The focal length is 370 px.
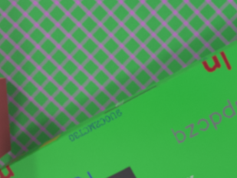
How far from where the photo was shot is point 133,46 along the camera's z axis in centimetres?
22.0

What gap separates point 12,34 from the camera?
0.739 feet

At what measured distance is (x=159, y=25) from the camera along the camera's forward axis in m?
0.217

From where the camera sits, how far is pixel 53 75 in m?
0.226

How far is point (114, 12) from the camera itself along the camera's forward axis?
21.9 cm

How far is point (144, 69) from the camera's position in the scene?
22.1 centimetres

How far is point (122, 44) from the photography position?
220mm
